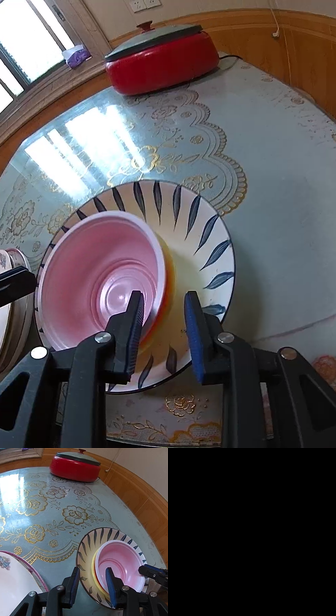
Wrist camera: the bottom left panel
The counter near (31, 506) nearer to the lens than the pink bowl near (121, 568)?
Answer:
no
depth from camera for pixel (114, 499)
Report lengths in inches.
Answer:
19.5in
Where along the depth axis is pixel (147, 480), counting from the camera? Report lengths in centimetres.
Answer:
87.6cm
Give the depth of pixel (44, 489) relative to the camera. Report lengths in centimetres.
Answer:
35.3cm
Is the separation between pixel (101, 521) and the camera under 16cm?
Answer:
no
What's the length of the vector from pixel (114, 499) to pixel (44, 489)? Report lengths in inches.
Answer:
14.4in
